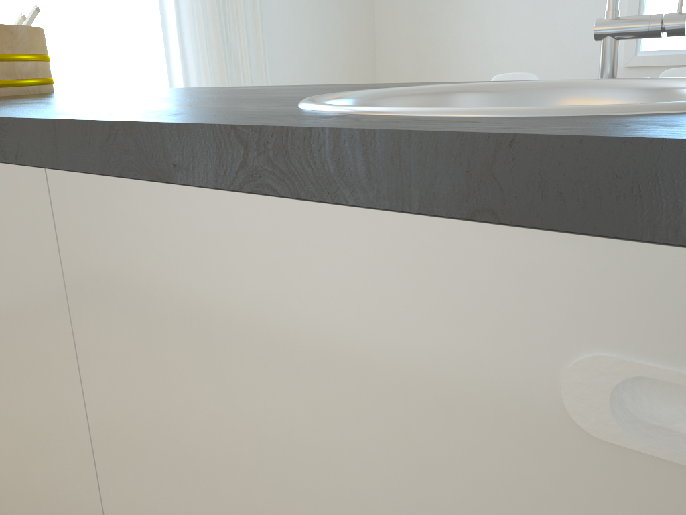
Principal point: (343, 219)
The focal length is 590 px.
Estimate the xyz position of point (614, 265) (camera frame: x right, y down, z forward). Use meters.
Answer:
(0.11, 0.02, 0.24)

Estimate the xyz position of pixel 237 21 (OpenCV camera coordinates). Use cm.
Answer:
(-62, -116, 348)

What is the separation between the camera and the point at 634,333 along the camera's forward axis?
0.24 m

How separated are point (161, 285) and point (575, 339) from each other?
29 centimetres

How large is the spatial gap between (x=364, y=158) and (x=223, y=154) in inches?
4.0

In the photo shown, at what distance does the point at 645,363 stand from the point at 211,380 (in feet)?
0.94

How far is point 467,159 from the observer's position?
0.27 m

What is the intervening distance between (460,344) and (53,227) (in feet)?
1.22

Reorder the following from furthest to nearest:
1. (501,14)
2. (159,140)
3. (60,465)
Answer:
1. (501,14)
2. (60,465)
3. (159,140)

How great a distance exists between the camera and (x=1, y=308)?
602 mm

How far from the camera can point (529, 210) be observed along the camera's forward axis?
26 centimetres

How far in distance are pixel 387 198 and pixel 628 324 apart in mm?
121

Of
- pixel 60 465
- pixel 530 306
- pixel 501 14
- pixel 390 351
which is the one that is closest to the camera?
pixel 530 306

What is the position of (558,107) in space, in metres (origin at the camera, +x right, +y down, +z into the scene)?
(0.12, -0.06, 0.32)

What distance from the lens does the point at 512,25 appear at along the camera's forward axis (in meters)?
4.15

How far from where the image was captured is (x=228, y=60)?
341 centimetres

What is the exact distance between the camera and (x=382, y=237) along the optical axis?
0.30m

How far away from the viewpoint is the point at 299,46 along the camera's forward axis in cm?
407

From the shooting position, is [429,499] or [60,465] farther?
[60,465]

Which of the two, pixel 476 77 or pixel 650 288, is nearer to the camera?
pixel 650 288

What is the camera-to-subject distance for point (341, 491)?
366 mm

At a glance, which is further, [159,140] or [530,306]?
[159,140]

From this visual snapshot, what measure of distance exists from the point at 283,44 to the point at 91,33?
1326mm
